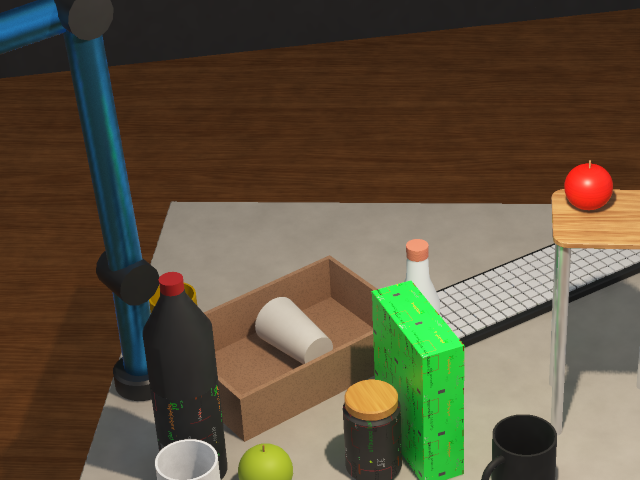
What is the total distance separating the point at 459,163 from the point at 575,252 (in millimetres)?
1483

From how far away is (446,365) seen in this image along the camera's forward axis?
1849mm

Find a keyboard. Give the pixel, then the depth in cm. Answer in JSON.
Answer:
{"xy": [527, 289], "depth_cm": 227.5}

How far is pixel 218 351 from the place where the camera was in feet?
7.24

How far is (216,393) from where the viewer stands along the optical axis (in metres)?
1.91

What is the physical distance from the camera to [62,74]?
14.306ft

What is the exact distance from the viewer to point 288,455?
6.357 feet

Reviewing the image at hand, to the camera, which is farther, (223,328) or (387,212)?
(387,212)

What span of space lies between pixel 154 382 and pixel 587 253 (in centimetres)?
80.3

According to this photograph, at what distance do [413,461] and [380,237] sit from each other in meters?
0.57

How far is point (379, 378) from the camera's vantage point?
6.598 ft

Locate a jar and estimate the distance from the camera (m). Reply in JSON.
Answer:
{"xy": [372, 430], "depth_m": 1.897}

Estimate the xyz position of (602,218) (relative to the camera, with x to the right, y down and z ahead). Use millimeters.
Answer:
(357, -27, 1882)

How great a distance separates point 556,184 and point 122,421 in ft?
6.18

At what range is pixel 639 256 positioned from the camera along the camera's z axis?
7.668ft

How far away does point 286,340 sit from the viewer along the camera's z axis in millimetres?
2140

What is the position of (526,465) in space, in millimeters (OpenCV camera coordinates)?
(261, 285, 1877)

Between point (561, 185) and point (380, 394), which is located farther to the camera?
point (561, 185)
